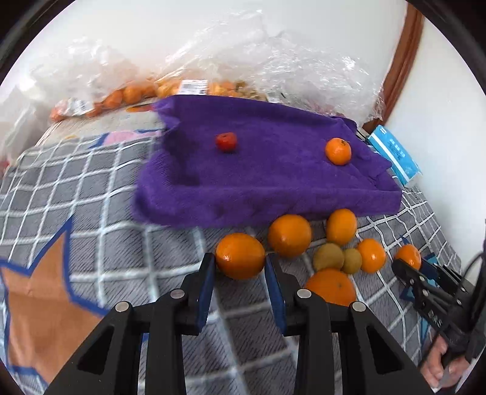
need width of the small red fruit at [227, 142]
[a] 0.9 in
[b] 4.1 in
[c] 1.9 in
[a]
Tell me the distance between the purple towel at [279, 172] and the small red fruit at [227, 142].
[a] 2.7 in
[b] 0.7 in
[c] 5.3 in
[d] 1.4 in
[a]
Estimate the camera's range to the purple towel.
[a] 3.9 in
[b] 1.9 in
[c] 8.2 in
[c]
